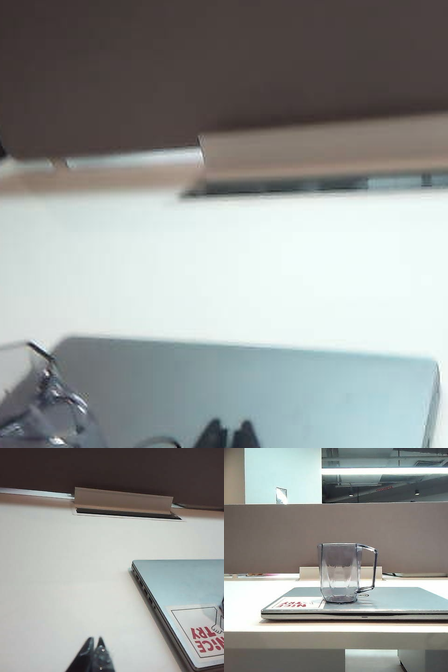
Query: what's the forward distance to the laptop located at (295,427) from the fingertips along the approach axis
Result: Close to 0.192m.
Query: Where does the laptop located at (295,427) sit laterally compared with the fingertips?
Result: It comes to 0.009m to the right.
